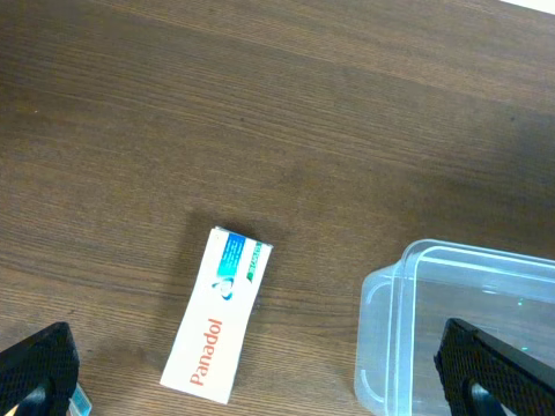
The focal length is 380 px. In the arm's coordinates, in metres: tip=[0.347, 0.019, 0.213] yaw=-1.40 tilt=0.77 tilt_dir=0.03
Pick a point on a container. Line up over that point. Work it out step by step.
Container: pixel (549, 305)
Where the gripper would land: (225, 330)
Offset right in the image ≈ 0.307 m
Offset up in the image ≈ 0.022 m
Image right, in the arm's axes = (cos(yaw), sin(yaw)) = (cos(-1.40), sin(-1.40)) = (0.170, -0.985)
Image up, in the arm's axes = (-sin(yaw), cos(yaw)) = (0.985, 0.170)
Move = offset right × image right + offset up × image up = 0.307 × (0.170, -0.985) + 0.022 × (0.985, 0.170) = (0.074, -0.299) m
Target = tip + move = (0.347, 0.019) + (0.074, -0.299) = (0.421, -0.280) m
Distance to move = √(0.074² + (-0.299)²) = 0.308 m
Lined up before the move (within 0.02 m)? 0.308 ≥ 0.02, so no
